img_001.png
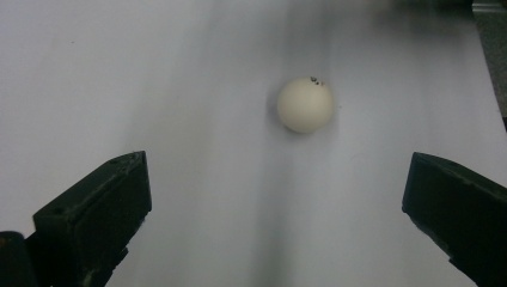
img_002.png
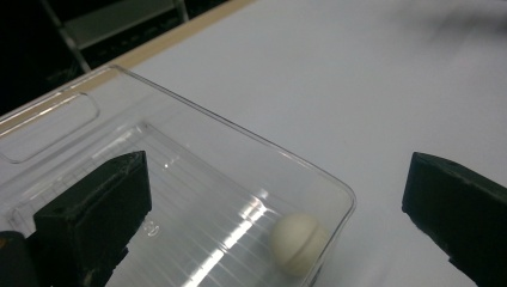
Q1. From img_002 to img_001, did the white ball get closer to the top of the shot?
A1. yes

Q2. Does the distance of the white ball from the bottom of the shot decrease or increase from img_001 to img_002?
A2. decrease

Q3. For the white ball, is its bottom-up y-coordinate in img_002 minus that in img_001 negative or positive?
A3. negative

